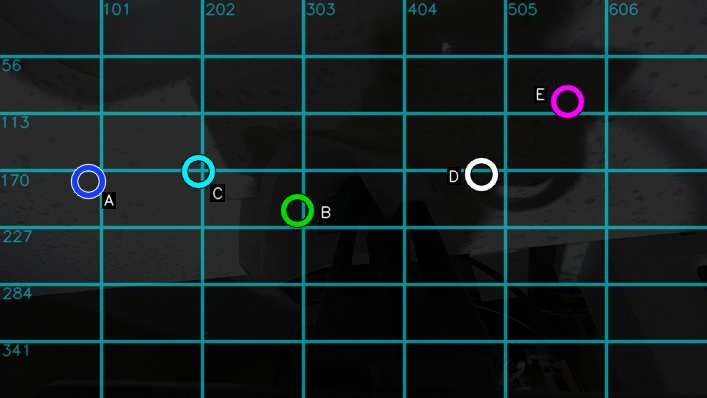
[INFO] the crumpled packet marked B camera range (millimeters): 131
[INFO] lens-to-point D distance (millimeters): 125
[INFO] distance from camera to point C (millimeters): 132
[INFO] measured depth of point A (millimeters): 140
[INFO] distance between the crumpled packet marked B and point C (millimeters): 40
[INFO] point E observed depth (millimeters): 97
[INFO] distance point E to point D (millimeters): 36
